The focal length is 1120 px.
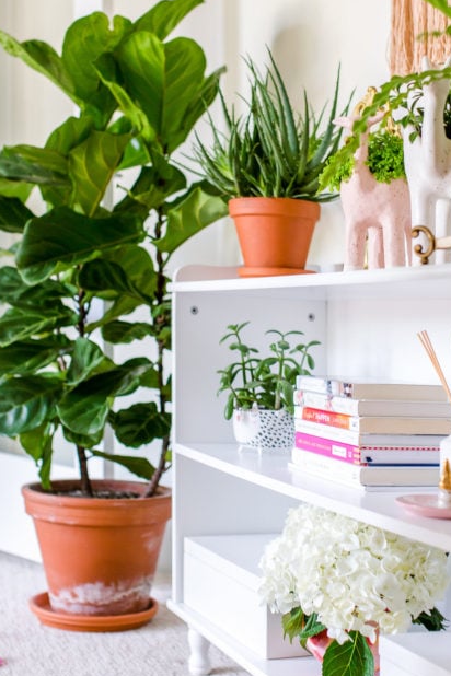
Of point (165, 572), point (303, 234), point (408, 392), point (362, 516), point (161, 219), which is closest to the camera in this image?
point (362, 516)

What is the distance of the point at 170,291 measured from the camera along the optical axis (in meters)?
2.28

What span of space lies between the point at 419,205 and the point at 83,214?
0.89 m

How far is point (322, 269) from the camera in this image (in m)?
2.40

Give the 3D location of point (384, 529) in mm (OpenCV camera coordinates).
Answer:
(209, 252, 1475)

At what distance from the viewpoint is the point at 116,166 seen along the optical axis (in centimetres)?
238

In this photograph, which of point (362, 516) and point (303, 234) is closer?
point (362, 516)

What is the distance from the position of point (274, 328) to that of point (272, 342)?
34mm

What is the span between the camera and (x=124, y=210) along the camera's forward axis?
8.15 feet

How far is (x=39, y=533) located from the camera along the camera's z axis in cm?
253

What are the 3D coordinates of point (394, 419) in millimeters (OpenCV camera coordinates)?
(246, 119, 1633)

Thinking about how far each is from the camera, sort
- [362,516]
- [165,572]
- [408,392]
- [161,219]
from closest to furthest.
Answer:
[362,516]
[408,392]
[161,219]
[165,572]

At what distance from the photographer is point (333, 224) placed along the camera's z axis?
2455mm

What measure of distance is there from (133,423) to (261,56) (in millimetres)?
989

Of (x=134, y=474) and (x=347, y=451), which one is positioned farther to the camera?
(x=134, y=474)

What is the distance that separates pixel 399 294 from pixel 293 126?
1.35 feet

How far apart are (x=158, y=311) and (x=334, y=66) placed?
65 cm

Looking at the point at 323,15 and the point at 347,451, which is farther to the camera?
the point at 323,15

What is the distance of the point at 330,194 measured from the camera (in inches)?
87.9

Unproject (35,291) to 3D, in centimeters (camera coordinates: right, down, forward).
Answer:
(-41, -10, 242)

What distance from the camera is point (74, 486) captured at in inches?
105

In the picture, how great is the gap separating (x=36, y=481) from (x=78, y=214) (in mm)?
1015

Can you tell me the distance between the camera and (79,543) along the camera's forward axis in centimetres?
245
